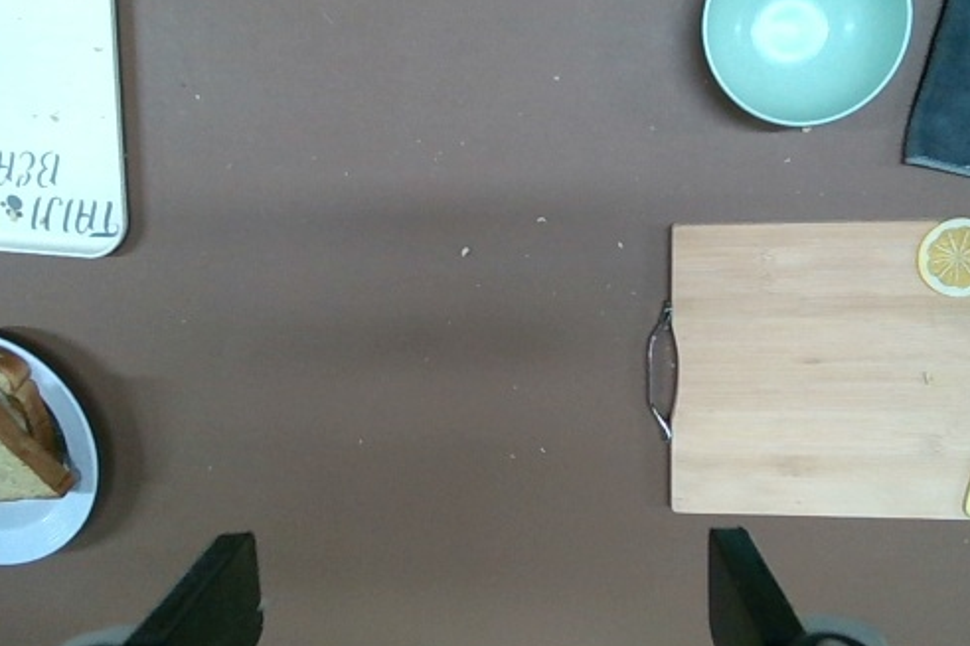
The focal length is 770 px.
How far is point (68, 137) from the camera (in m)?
0.626
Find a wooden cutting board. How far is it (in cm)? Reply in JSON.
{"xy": [836, 384], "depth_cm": 58.4}
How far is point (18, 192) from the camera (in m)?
0.642
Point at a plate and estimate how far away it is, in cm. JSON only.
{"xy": [10, 111], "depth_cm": 62.9}
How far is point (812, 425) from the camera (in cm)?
59.3
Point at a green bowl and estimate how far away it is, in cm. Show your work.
Position in the image: (810, 2)
Endpoints: (704, 20), (911, 20)
Apparent size = 911 - 704 = 207 px
True size ≈ 13.2 cm
Depth = focal length · true size / apparent size = 770 · 13.2 / 207 = 49.1 cm
